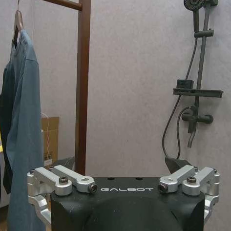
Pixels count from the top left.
When the surface at <109, 93> and the blue cloth at <23, 120> are compared by camera distance, the farther is the surface at <109, 93>.
The image puts the surface at <60, 50> at a depth of 2.08 metres.
Between the surface at <110, 58> and the surface at <183, 51>, the one closer to the camera is the surface at <183, 51>.
Seen from the camera, the surface at <1, 38> lies at a depth of 2.10 metres.
The range from the camera to the surface at <54, 152> is 2.19 metres.
From the viewpoint of this photo, the surface at <89, 125> is 1.88 metres away.
The distance from the surface at <1, 38> to the blue cloth at <23, 120> is 2.14 metres.
The estimated distance from the surface at <89, 125> to the surface at <60, 50> is 0.90 metres.
